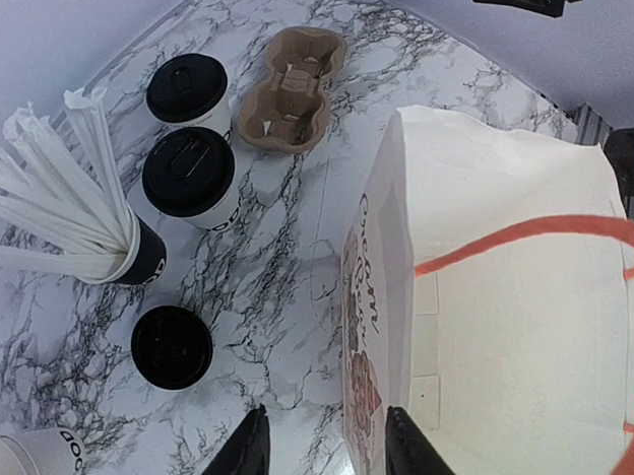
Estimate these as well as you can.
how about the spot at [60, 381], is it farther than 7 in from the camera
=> yes
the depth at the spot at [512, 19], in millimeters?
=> 440 mm
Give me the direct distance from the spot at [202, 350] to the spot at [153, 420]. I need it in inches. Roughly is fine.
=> 5 in
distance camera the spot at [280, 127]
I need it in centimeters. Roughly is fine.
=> 43 cm
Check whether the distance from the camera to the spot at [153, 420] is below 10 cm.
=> no
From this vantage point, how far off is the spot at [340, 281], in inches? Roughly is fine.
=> 15 in
